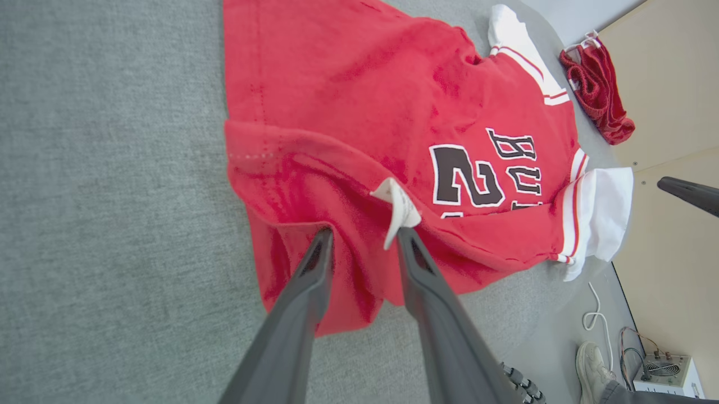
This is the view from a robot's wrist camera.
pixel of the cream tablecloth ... Cream tablecloth not found.
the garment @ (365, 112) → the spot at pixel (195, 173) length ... 0.096 m.
